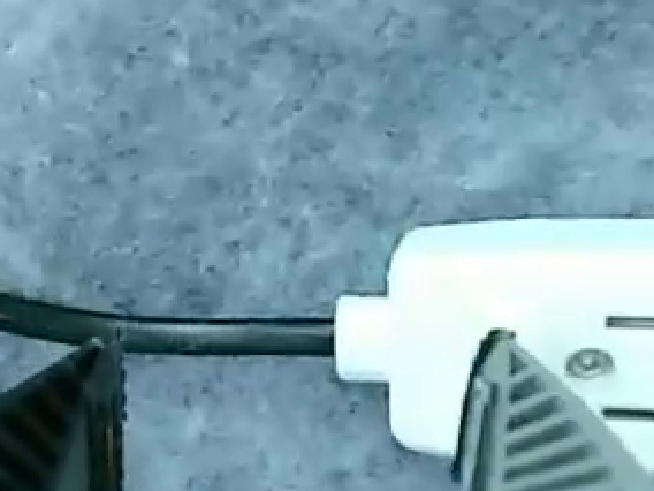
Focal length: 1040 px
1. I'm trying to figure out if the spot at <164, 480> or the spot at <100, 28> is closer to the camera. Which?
The spot at <100, 28>
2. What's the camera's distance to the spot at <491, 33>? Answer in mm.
142mm
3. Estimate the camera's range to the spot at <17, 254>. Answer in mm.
151mm
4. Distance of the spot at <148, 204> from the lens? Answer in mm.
149mm
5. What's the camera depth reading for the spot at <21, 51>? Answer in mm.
142mm
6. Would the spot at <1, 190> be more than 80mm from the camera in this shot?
Yes
